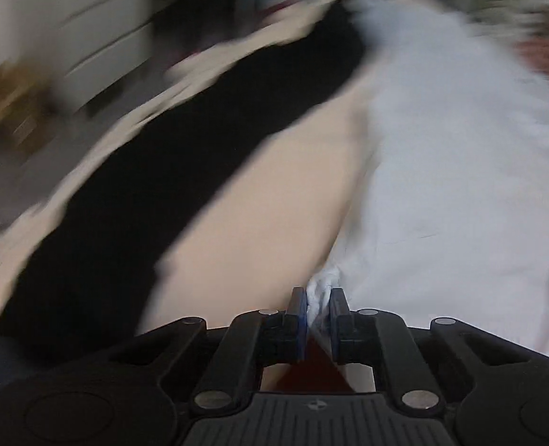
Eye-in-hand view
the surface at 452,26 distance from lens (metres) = 0.54
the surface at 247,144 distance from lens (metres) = 0.29
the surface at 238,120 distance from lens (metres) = 0.30
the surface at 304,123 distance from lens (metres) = 0.32
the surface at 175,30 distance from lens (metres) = 1.52
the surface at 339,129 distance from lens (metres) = 0.33
